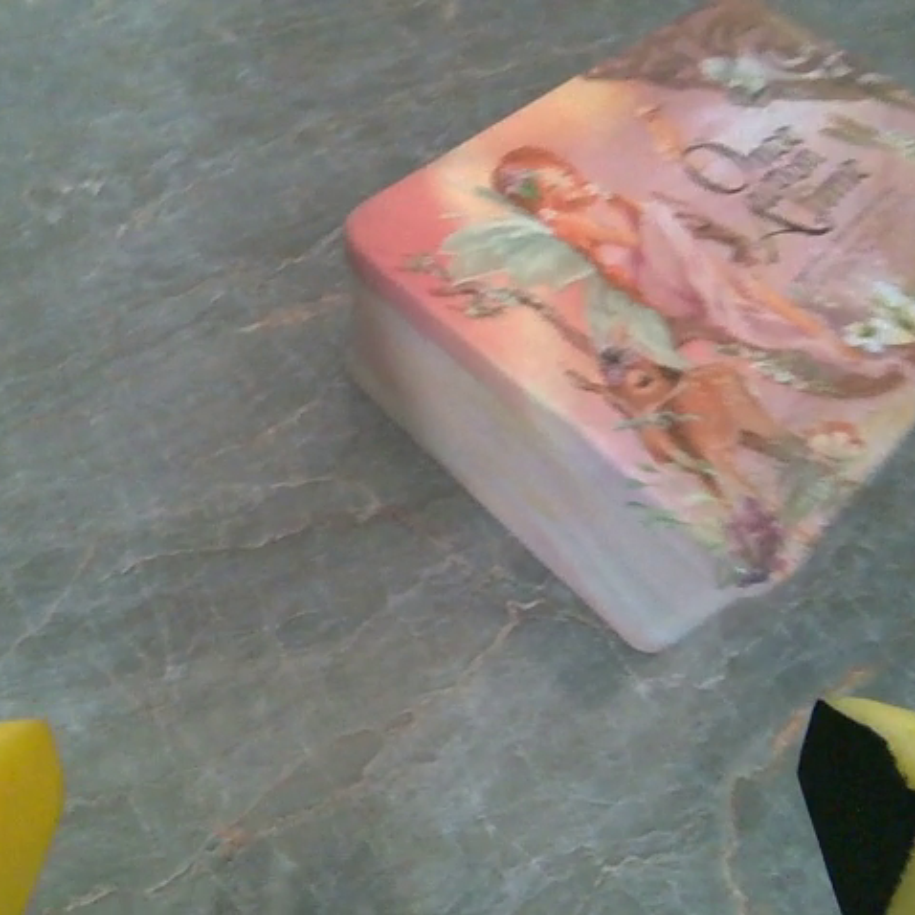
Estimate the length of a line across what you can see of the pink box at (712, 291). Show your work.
Actual size: about 17.7 cm
Opposite edges: (520, 111), (885, 455)
Size in pixels = sqrt((885 - 520)^2 + (455 - 111)^2) = 502 px
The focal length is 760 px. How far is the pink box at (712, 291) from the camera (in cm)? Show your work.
Distance = focal length * actual size / size in pixels = 760 * 17.7 / 502 = 26.8 cm
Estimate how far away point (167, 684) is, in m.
0.26
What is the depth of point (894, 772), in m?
0.08
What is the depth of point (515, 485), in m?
0.27
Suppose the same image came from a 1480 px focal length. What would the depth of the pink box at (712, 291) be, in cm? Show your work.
Distance = focal length * actual size / size in pixels = 1480 * 17.7 / 502 = 52.2 cm
